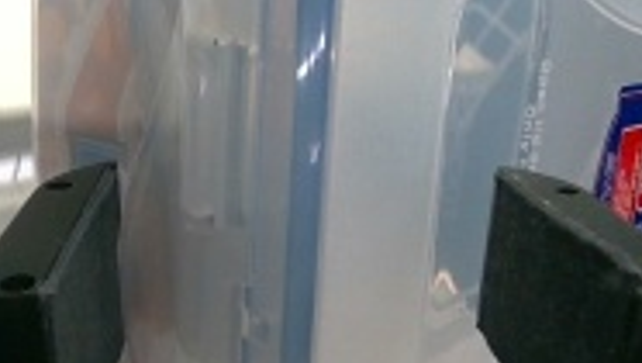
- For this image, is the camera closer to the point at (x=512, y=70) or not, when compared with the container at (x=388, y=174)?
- Nope
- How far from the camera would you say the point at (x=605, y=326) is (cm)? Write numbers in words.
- Eight centimetres
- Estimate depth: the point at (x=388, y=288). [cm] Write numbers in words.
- Twelve centimetres
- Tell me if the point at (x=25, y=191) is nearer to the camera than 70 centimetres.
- Yep
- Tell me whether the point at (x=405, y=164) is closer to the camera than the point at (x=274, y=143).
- Nope
